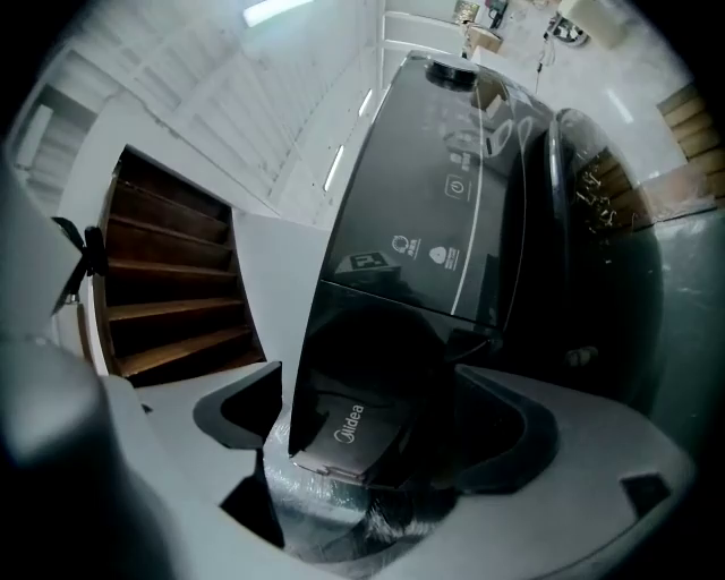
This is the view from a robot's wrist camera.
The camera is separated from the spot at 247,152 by 1.45 metres.
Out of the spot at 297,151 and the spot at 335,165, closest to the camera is the spot at 297,151.
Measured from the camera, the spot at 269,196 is 2.16 metres away.
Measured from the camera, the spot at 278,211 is 2.23 metres away.
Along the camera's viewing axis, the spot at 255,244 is 1.55 metres out.
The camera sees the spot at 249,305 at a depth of 1.50 metres.
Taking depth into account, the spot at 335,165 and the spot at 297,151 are 1.21 metres apart.
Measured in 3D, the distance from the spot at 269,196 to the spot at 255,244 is 1.11 metres.
